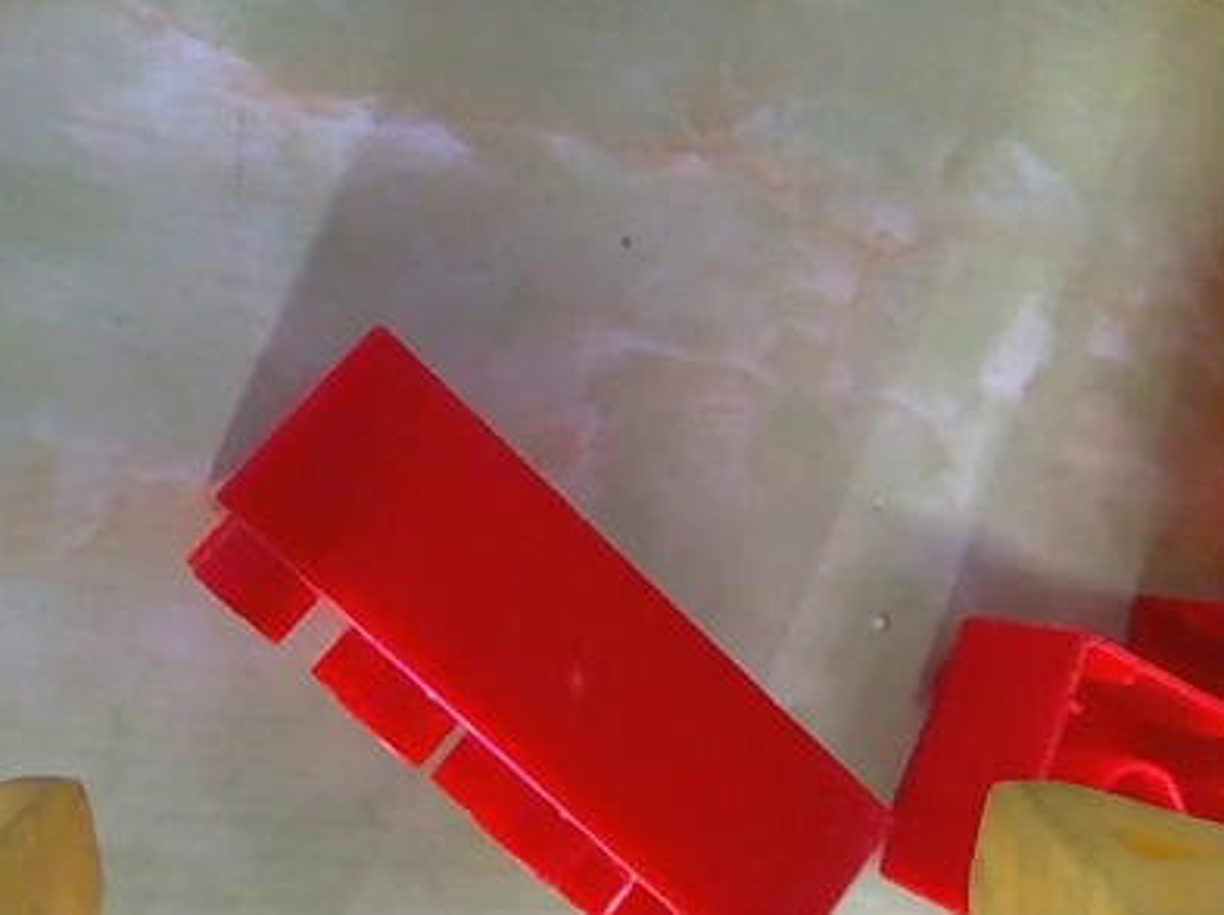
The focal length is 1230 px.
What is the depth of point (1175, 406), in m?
0.161
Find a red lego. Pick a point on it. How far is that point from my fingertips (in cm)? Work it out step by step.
Where the fingertips would meet: pixel (534, 767), depth ≈ 9.5 cm
Red lego: pixel (621, 757), depth ≈ 10.1 cm
Ahead = object depth − fingertip depth = 10.1 − 9.5 = 0.6 cm
Right of the fingertips ≈ 0.7 cm
Down from the fingertips ≈ 0.1 cm
Distance = √(ahead² + right² + down²) = √(0.6² + 0.7² + 0.1²) = 0.9 cm
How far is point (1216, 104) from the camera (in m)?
0.168
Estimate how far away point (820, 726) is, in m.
0.141
